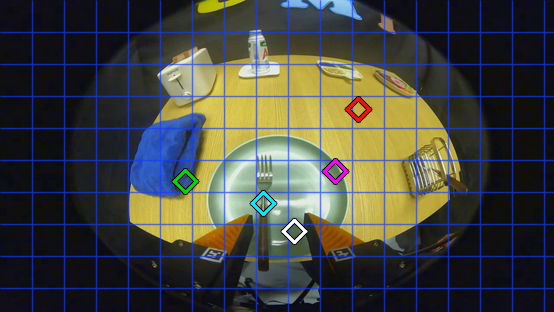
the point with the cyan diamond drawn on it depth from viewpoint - 7.3 inches
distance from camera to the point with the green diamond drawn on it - 7.1 inches
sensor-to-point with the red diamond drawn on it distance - 11.4 inches
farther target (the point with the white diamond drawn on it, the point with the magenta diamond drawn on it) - the point with the magenta diamond drawn on it
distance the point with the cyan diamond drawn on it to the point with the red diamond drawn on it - 12.6 inches
